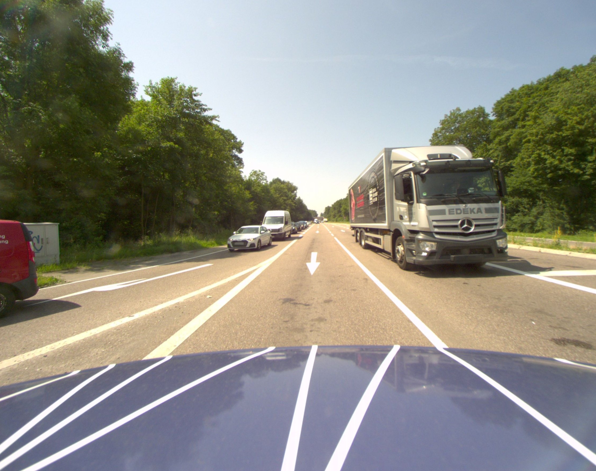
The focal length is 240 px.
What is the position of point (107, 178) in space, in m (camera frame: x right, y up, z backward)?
(-10.58, 3.24, -14.31)

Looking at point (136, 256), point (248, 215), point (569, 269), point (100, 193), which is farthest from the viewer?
point (248, 215)

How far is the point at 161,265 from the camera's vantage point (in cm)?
1083

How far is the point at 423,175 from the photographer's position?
6.26 metres

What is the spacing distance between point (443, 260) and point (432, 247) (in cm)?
44

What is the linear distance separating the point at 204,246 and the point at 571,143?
3115 cm

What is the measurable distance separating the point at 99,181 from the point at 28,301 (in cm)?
1183

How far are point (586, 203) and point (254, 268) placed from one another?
3086cm

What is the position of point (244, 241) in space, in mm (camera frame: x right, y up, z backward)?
(-2801, -319, -13317)

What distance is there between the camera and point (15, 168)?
1166 centimetres

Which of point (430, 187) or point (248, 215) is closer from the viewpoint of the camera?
point (430, 187)

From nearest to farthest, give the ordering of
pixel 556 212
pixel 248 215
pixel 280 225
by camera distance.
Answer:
pixel 280 225, pixel 556 212, pixel 248 215

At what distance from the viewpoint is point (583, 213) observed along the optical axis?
20142 millimetres

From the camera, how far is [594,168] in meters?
17.9

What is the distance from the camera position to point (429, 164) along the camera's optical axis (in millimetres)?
7817

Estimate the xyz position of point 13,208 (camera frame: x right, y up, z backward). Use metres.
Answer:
(-11.33, 1.10, -10.60)

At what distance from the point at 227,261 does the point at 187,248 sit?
5742 millimetres

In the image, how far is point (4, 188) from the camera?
1042 cm

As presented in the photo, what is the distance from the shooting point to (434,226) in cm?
605

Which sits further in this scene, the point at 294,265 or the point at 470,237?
the point at 294,265

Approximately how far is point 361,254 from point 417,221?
17.4 ft

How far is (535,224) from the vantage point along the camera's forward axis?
959 inches

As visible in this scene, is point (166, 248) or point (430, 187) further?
point (166, 248)
